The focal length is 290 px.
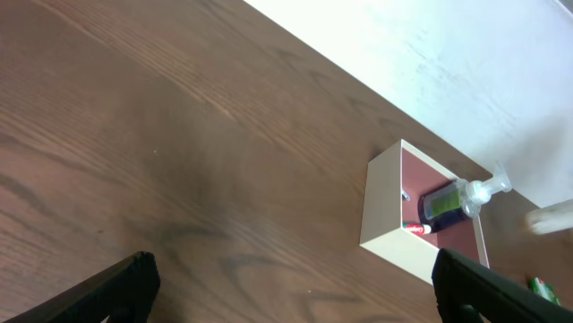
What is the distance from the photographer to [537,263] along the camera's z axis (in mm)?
727

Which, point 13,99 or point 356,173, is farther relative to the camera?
point 356,173

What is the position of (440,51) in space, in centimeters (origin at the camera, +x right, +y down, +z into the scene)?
(34.1, -24.7, 64.6)

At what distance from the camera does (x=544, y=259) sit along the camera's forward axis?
2.477ft

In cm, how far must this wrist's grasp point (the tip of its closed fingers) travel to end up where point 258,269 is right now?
30.2

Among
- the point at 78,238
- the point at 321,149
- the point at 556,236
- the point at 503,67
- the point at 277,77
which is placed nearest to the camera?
the point at 78,238

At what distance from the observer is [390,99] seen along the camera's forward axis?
0.758 m

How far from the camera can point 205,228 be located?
1.208ft

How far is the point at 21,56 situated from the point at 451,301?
19.80 inches

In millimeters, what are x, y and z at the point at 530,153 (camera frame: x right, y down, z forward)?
(648, -22, 771)

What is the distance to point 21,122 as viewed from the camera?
1.065 feet

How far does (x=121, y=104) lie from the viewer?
39.4 cm

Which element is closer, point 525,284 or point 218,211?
point 218,211

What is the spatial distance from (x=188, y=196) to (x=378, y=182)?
0.325 metres

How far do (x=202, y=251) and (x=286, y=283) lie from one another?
119mm

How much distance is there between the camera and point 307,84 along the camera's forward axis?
0.628 meters

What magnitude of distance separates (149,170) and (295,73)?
37.9 cm

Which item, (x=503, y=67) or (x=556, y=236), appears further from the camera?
(x=556, y=236)

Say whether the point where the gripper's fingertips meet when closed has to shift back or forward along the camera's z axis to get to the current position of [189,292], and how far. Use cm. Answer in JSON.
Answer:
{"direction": "forward", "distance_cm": 22.9}

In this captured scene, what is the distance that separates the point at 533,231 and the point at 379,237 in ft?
1.363

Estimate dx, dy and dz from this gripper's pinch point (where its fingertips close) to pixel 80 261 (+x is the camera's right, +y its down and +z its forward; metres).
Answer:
(-0.209, 0.066, 0.194)

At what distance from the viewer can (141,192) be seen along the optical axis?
351 millimetres

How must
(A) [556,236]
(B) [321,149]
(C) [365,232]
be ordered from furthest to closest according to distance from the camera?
(A) [556,236]
(B) [321,149]
(C) [365,232]

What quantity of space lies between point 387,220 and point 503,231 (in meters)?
0.490

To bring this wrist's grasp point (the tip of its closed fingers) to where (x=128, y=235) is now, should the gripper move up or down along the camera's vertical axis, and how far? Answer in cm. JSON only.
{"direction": "down", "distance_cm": 4.8}

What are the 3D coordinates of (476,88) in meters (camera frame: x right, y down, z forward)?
(0.447, -0.175, 0.685)

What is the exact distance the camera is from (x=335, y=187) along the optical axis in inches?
20.34
